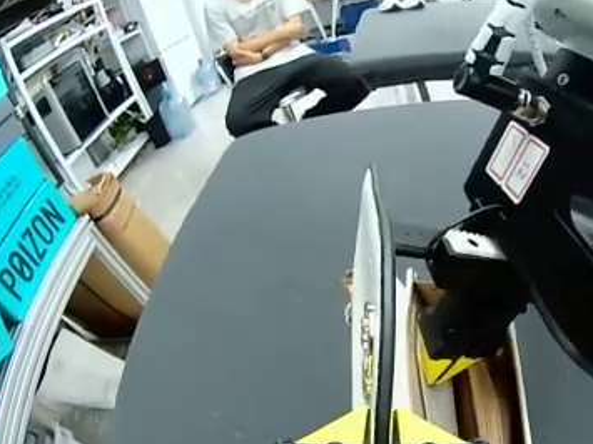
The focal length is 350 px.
[request] I'd like to know which is nearer the camera: the point at column 443, row 17 or the point at column 229, row 172.
[reply] The point at column 229, row 172.
[request] Give the depth of the point at column 84, row 356 relative to the camera. Report lengths in inches.
[reply] 40.7 in.
[request] Please give distance of the point at column 493, row 431 from the point at column 134, row 349. Report lengths in inches.
[reply] 17.4 in.
[request] Distance of the point at column 84, row 356 relative to the point at column 443, row 17? Report lengths in inches.
[reply] 78.2 in.
[request] Which of the point at column 493, row 431 and the point at column 376, row 411 is at the front, depth-wise?
[reply] The point at column 376, row 411.
